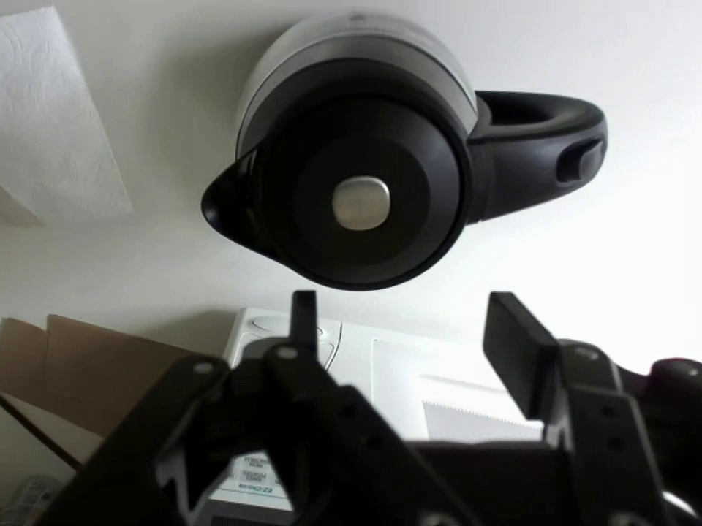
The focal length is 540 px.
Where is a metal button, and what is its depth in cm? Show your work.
Position in the image: (361, 192)
Edge pixels: (332, 203), (389, 203)
Apparent size = 389 - 332 = 57 px
Real size ≈ 2.6 cm
Distance from the camera = focal length * real size / apparent size = 540 * 2.6 / 57 = 24.6 cm
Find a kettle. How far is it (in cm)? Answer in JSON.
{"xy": [387, 158], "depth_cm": 23.9}
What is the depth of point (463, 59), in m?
0.430
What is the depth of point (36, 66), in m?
0.440
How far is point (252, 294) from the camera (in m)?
0.543
